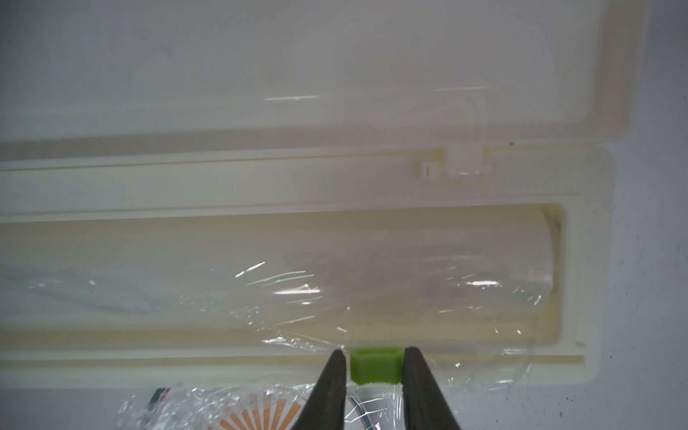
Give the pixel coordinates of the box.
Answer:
(260, 185)

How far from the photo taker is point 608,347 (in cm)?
16.6

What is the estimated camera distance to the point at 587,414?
0.17 meters

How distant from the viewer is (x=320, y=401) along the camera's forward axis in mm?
70

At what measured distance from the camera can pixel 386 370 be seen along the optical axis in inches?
3.30

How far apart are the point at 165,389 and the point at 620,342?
326 mm

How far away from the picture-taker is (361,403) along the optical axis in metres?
0.18

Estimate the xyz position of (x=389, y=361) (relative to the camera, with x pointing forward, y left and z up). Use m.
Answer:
(0.084, -0.014, -0.046)

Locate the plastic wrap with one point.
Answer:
(290, 294)

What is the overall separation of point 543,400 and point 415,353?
0.17 meters

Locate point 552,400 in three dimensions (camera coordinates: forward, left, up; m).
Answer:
(0.175, -0.148, -0.124)

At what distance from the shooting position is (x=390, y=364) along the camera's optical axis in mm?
84

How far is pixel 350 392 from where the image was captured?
180 millimetres

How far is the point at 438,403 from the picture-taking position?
0.221 feet

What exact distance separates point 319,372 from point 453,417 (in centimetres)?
13.7

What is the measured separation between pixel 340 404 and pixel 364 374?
13 millimetres
